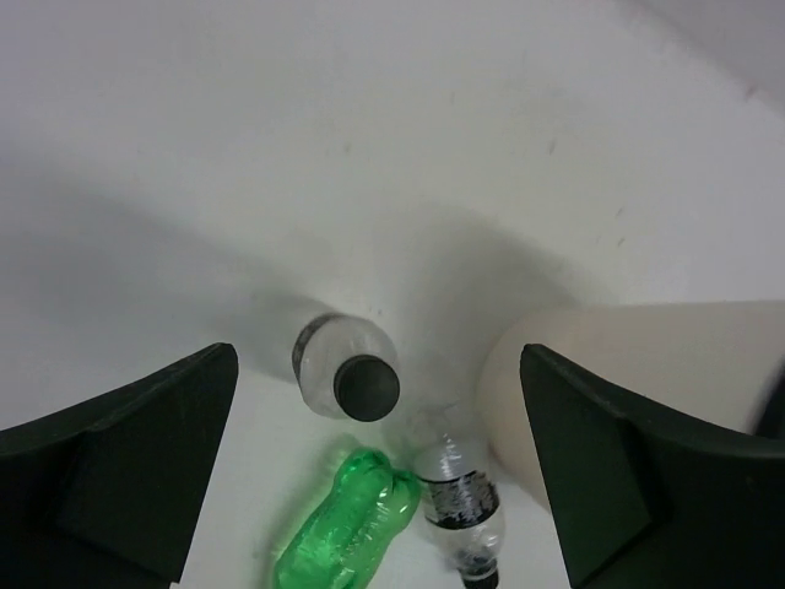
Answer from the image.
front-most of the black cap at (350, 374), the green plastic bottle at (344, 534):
the black cap
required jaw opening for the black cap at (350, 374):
3cm
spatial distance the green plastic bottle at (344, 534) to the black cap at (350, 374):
15cm
